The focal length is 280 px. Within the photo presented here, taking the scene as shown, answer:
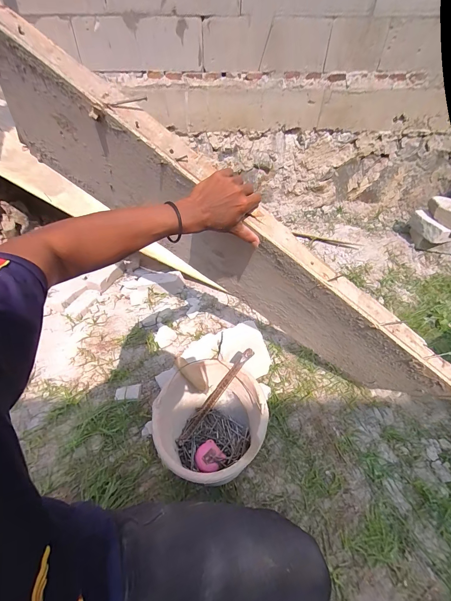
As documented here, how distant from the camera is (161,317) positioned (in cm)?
111.8

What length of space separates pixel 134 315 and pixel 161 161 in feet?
2.67

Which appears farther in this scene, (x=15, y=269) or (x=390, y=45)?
(x=390, y=45)

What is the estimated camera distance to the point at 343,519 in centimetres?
67.8

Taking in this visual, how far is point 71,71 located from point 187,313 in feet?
2.82

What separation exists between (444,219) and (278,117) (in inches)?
39.48

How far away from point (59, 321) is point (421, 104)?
6.878ft

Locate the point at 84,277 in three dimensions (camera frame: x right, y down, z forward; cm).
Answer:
(-66.5, -11.0, 132.8)

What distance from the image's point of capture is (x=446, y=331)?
46.37 inches

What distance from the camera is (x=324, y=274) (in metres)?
0.53

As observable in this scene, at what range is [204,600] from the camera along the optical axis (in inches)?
15.16

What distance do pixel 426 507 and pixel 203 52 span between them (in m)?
1.93

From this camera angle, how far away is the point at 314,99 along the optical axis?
1.49 metres

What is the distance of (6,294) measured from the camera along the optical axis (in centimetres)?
24.3

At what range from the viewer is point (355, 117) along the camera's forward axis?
1562 mm

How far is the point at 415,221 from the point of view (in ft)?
4.93

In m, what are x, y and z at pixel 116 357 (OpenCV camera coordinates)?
(-0.393, 0.203, 1.017)

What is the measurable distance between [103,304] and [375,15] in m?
1.81

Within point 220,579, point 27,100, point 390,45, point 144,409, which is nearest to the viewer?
point 220,579

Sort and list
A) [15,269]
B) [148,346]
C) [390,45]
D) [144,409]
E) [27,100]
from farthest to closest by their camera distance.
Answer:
1. [390,45]
2. [148,346]
3. [144,409]
4. [27,100]
5. [15,269]

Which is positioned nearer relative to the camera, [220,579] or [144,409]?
[220,579]

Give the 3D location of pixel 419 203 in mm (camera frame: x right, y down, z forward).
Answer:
(1249, -630, 1846)

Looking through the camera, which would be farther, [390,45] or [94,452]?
[390,45]
